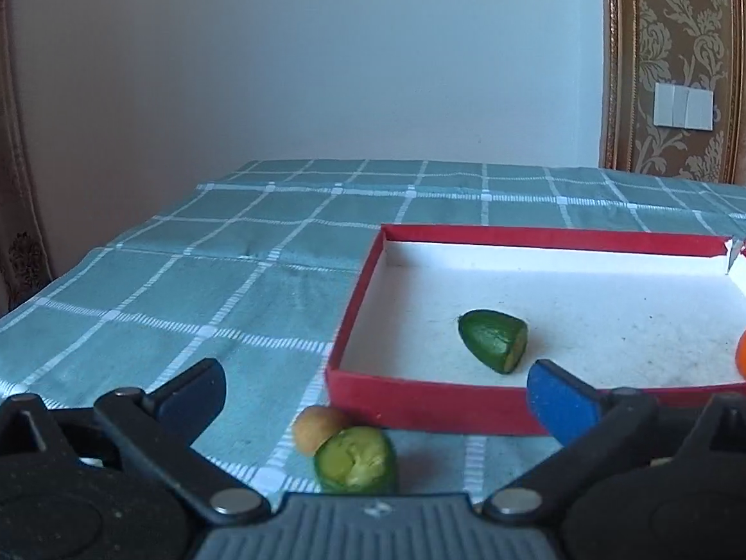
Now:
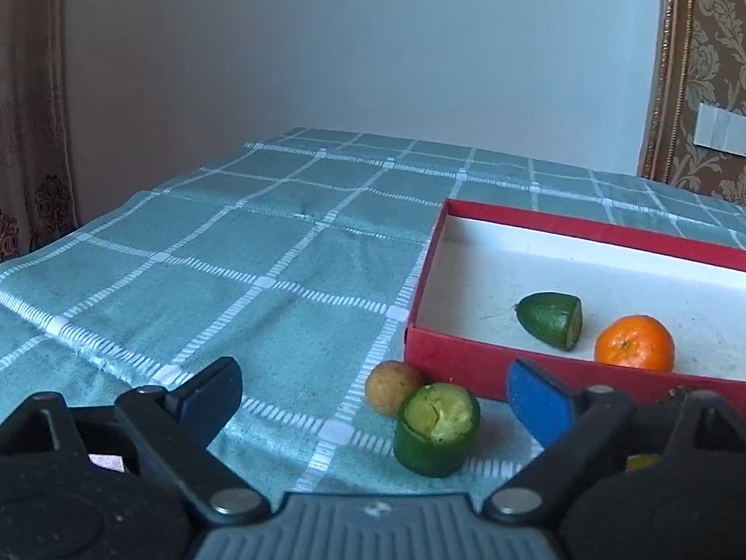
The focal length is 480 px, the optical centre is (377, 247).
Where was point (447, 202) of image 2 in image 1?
[383, 228]
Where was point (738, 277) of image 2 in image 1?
[701, 263]
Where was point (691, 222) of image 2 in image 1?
[652, 209]
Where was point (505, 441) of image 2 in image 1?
[437, 475]
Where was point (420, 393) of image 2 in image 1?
[334, 440]
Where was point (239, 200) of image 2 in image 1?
[187, 247]
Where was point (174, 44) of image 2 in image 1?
[124, 91]
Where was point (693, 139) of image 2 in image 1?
[653, 121]
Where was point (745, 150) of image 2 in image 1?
[708, 124]
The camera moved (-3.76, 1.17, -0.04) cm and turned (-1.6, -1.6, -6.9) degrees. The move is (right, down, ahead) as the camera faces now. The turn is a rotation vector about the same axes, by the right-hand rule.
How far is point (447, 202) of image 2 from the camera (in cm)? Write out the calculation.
Match in image 1: (383, 228)
Lens distortion: small
Corrected for the turn = (383, 228) rotated by (1.6, 1.6, 6.9) degrees = (399, 216)
Shift in x = 399 - 447 = -48 px
Pixels from centre = 399 - 377 = 22 px
Depth = (focal length * move right - pixels from centre * move ahead) / shift = (480 * (-3.76) - 22 * (-0.04)) / (-48) = (-1804.8 - (-0.88)) / (-48) = -1803.92 / (-48) = 37.6 cm
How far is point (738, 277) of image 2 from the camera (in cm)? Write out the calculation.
Match in image 1: (701, 263)
Lens distortion: too large to triangulate
Depth by eye ~ 33.9 cm
